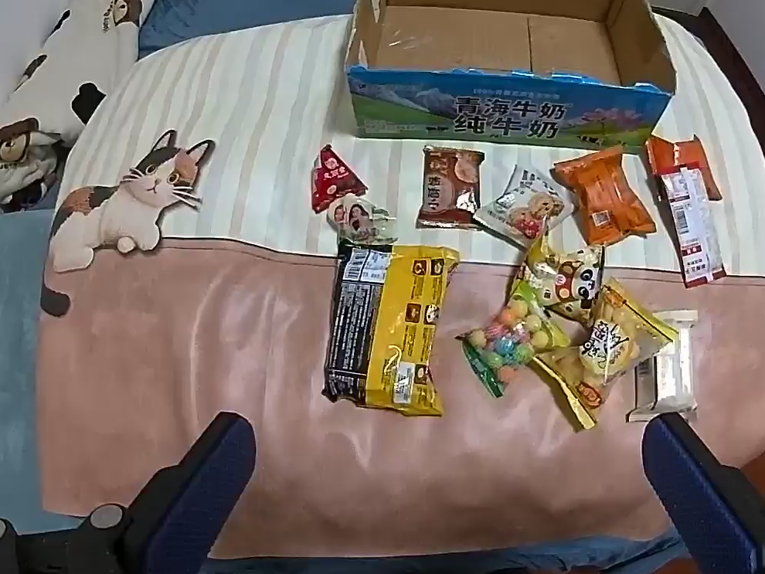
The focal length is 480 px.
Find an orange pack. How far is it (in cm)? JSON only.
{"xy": [613, 210], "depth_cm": 46.2}
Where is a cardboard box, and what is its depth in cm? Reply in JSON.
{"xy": [471, 42], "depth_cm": 56.0}
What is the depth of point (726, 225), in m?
0.484
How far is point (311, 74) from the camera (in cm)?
51.9
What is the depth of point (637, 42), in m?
0.496
